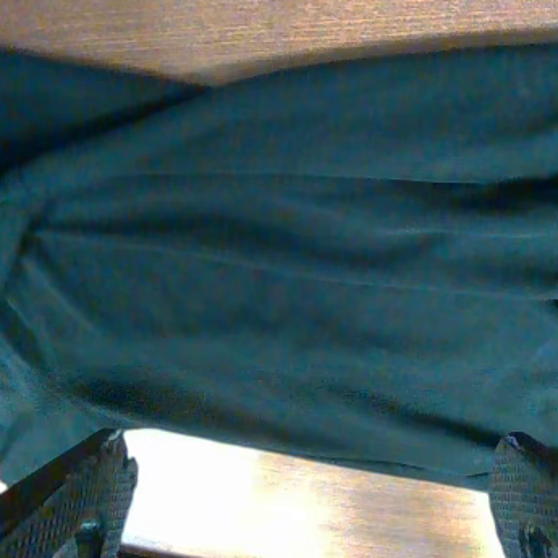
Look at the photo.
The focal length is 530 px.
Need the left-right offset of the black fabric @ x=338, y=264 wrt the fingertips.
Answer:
Right: 1.6 cm.
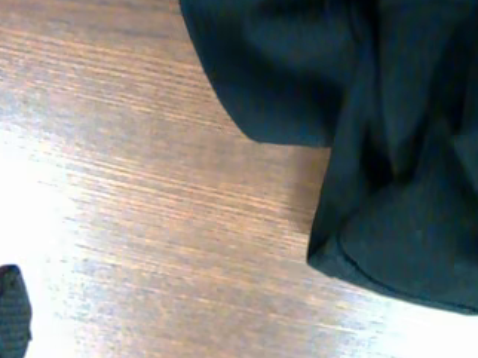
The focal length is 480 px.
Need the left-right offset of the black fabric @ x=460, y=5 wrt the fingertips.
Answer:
Right: 6.2 cm.
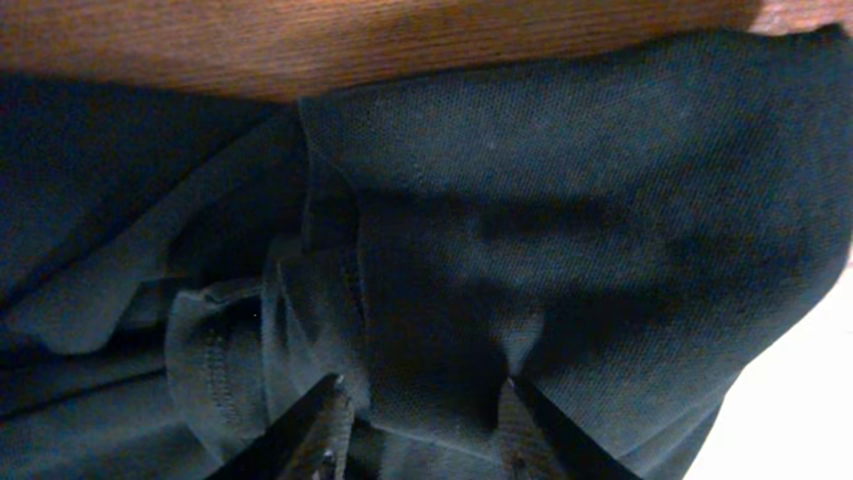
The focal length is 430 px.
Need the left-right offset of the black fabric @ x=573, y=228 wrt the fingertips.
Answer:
Right: 3.5 cm.
